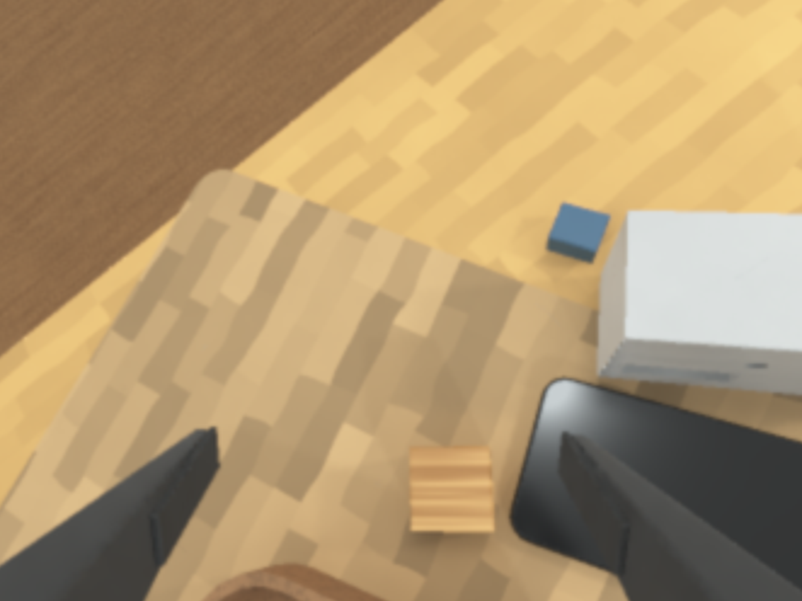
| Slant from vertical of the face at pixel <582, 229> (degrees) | 90 |
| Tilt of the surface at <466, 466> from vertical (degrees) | 90 |
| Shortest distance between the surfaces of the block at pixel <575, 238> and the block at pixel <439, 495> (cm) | 10.6 |
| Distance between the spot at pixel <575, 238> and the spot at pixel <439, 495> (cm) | 13.8 |
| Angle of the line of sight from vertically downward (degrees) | 22 |
